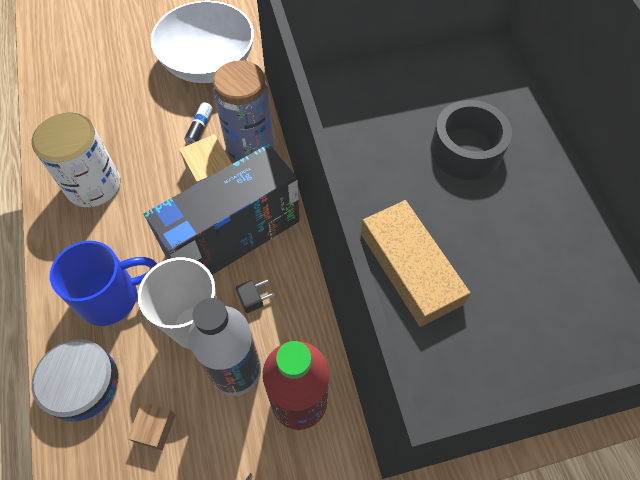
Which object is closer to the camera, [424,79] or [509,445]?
[509,445]

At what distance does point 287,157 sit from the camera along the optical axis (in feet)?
2.643

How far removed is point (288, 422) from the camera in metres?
0.603

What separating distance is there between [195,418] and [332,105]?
1.554 ft

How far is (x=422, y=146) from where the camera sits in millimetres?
812

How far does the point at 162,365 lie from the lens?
2.184 ft

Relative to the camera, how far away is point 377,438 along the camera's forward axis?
1.891 feet

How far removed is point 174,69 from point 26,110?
234mm

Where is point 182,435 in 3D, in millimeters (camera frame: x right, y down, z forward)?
(-150, 213, 629)

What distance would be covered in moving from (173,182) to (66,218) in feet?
0.478

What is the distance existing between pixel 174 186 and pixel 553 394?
0.545m

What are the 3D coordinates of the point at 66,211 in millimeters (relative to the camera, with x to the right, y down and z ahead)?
(-336, -38, 763)

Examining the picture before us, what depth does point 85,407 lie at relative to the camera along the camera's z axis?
24.03 inches

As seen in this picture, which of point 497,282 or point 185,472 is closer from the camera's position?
point 185,472

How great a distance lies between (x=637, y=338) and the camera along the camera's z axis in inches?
26.74

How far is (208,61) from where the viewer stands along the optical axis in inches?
34.89

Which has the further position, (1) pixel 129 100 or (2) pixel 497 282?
(1) pixel 129 100
